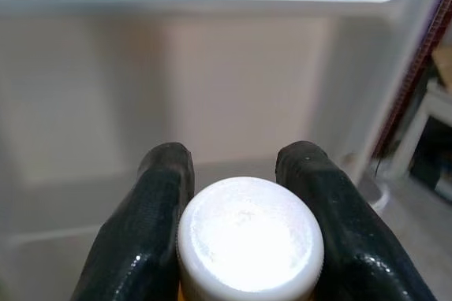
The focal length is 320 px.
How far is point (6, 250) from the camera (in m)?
0.285
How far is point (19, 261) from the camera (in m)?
0.299
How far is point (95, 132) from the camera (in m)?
0.281
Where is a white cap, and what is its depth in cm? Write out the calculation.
Location: (250, 241)
Opposite edges: (178, 252), (323, 252)
Size in the image = 323 − 178 = 145 px
Physical size ≈ 2.7 cm
Distance from the camera = focal length × physical size / size in the image = 320 × 2.7 / 145 = 6.0 cm
